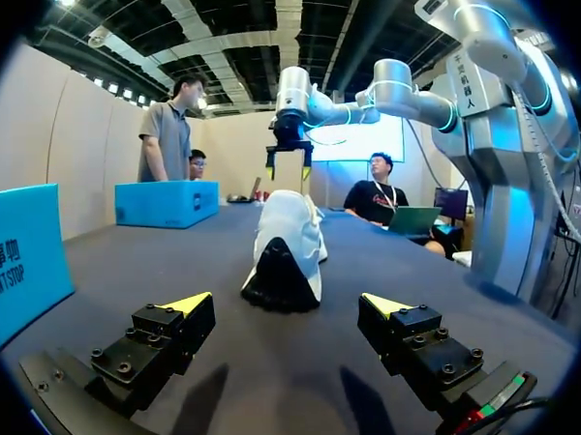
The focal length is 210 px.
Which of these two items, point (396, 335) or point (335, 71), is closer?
point (396, 335)

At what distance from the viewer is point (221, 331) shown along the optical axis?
16.0cm

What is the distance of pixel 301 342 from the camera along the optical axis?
0.154 meters

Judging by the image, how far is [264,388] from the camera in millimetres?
102

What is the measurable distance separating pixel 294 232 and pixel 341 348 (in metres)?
0.117

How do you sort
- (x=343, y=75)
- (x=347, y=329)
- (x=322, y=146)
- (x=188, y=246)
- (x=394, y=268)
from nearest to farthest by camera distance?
1. (x=347, y=329)
2. (x=394, y=268)
3. (x=188, y=246)
4. (x=322, y=146)
5. (x=343, y=75)

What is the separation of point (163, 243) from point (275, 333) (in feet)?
1.200

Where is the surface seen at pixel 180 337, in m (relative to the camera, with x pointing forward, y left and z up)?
(0.064, 0.045, -0.049)

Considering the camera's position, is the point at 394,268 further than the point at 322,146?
No

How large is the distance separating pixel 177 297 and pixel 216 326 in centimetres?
7.4

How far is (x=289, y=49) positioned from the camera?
2.756 metres

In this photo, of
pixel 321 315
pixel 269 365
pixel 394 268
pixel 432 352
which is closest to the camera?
pixel 432 352

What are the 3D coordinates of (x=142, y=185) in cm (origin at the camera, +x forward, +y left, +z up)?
(50.9, 45.7, 10.2)

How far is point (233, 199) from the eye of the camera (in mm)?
1945

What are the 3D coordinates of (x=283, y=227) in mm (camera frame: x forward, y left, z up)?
(197, 7, -10)

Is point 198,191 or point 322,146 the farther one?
point 322,146

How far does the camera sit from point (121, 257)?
281 mm

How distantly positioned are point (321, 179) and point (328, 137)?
50.6 centimetres

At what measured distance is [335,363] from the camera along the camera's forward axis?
12.7 centimetres

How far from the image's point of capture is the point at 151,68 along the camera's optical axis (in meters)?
2.820

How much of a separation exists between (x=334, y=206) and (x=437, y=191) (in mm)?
1491

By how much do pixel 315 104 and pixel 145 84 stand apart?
5302 mm

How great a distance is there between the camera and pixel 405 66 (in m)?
0.414
